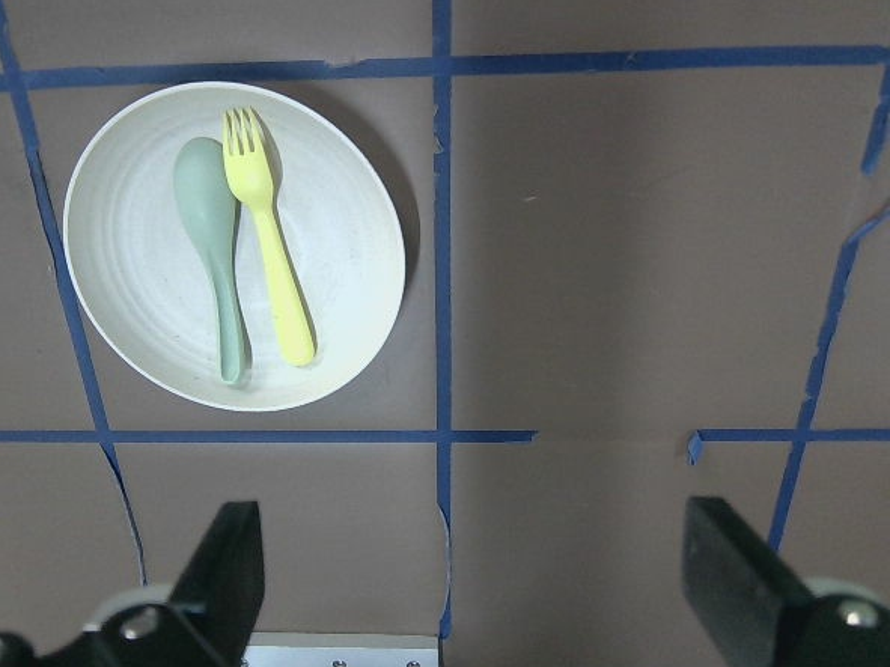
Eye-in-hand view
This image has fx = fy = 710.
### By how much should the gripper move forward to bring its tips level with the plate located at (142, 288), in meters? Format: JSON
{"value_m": 0.285}

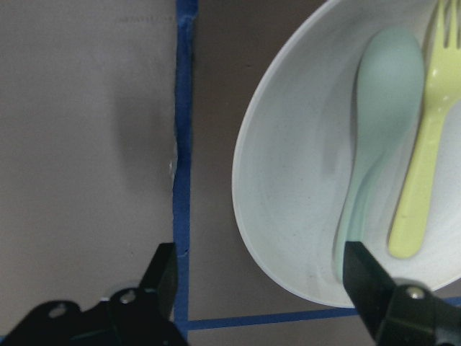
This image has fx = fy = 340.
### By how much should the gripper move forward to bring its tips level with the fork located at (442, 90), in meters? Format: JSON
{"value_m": 0.032}

